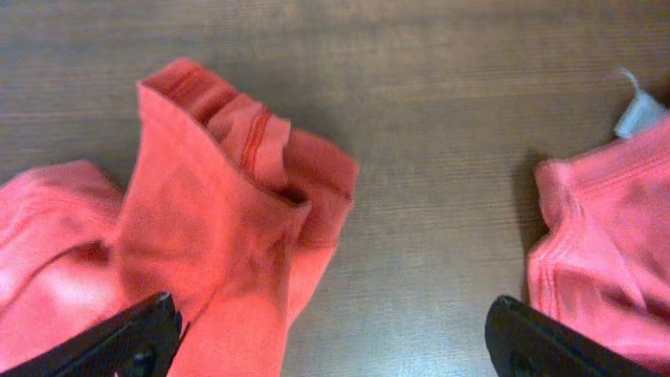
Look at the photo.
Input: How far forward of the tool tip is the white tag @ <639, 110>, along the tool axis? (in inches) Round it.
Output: 5 inches.
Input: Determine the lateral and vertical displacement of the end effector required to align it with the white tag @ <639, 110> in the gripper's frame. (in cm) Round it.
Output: Shift 17 centimeters right and 3 centimeters up.
